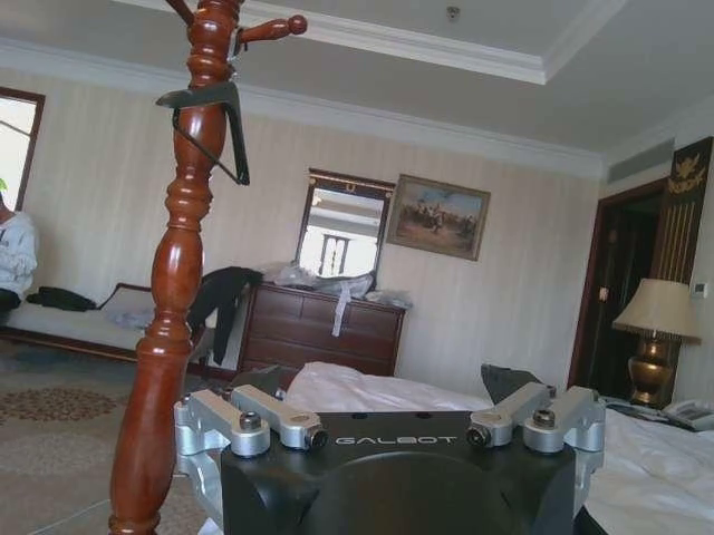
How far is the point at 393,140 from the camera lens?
3851mm

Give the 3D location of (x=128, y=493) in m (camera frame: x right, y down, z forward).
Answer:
(-0.372, 0.355, 0.702)

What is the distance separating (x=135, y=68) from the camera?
12.312 feet

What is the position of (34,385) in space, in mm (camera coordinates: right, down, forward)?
(-2052, 707, 2745)

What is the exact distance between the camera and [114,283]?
147.01 inches

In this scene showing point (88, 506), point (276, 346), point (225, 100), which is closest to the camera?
point (225, 100)

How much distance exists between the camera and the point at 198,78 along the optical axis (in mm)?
705

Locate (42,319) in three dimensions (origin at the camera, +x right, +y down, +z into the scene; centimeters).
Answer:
(-224.1, 32.7, 308.3)

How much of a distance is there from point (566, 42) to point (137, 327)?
3.338 meters

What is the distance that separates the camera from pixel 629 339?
361.0 centimetres

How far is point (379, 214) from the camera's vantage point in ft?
12.440

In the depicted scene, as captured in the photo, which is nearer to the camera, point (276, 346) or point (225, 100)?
point (225, 100)

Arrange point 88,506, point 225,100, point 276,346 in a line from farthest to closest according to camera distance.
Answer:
point 276,346 → point 88,506 → point 225,100

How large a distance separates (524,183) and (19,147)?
14.743 feet

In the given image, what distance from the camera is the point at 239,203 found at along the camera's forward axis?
3.795m

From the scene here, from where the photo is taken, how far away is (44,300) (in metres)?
3.421

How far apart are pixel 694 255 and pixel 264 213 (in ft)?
10.178

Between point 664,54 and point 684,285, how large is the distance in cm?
127.7

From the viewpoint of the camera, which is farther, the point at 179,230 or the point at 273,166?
the point at 273,166

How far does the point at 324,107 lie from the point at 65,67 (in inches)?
89.20

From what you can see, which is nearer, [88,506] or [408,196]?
[88,506]

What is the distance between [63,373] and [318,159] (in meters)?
2.540

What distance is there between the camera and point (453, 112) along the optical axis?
3575 mm
